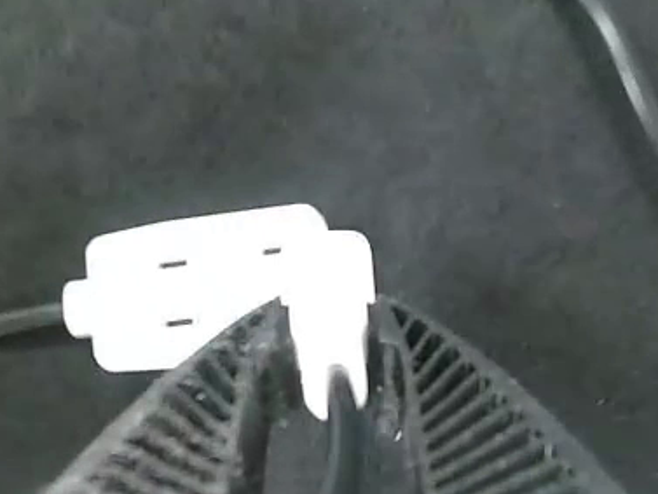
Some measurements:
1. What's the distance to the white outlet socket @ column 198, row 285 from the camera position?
Close to 157 millimetres.
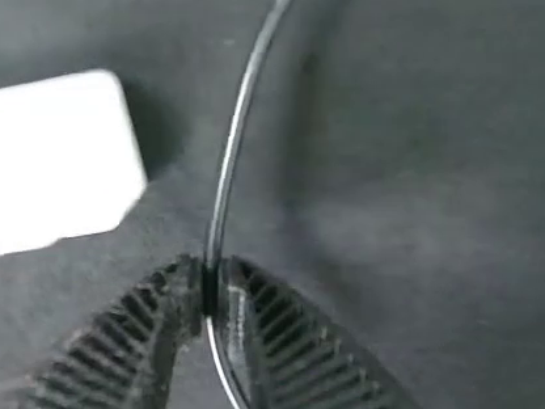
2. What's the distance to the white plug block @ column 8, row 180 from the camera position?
Close to 121 millimetres.
